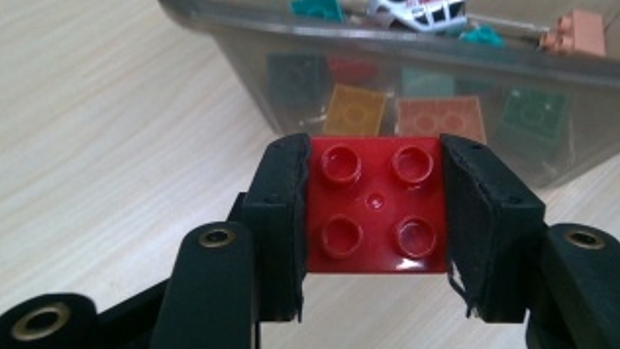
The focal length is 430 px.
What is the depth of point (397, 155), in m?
0.098
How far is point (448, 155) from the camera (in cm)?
9.5
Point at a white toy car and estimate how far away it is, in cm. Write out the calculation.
Position in the image: (416, 4)
Edges: (369, 0), (464, 0)
Size in the image = 464 - 369 = 95 px
Real size ≈ 6.0 cm
Distance from the camera = focal length × real size / size in the image = 430 × 6.0 / 95 = 27.2 cm
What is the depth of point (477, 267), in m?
0.079
